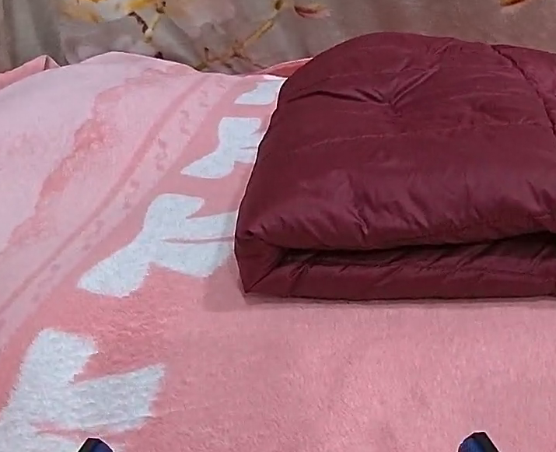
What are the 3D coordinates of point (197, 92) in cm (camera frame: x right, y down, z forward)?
(-9.0, -15.2, 52.3)

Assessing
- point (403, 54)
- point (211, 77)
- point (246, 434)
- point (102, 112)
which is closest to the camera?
point (246, 434)

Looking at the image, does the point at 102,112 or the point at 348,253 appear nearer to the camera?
the point at 348,253

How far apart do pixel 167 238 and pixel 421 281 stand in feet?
0.554

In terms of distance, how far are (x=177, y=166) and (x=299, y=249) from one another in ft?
0.724

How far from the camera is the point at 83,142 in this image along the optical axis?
42.9 centimetres

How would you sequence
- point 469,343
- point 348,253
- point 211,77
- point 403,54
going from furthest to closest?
point 211,77, point 403,54, point 348,253, point 469,343

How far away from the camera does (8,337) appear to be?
9.38 inches

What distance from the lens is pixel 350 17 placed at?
0.562 meters

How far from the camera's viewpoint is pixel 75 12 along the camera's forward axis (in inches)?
23.25

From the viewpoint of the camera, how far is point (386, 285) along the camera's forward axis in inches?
8.26

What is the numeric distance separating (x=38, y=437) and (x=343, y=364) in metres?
0.134

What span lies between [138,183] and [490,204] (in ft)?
0.955

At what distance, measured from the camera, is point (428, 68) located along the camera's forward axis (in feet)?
1.019

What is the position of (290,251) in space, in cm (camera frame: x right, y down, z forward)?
(0.6, 1.2, 22.0)

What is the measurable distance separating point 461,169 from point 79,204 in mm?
301

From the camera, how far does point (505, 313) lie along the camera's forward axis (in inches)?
7.78

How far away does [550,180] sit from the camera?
7.11 inches

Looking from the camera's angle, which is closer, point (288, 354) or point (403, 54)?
point (288, 354)

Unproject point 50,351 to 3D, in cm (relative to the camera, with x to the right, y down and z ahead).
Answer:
(-11.7, 6.0, 22.2)

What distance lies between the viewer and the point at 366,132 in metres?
0.238

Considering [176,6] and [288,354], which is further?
[176,6]

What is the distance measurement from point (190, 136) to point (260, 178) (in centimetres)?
23.3
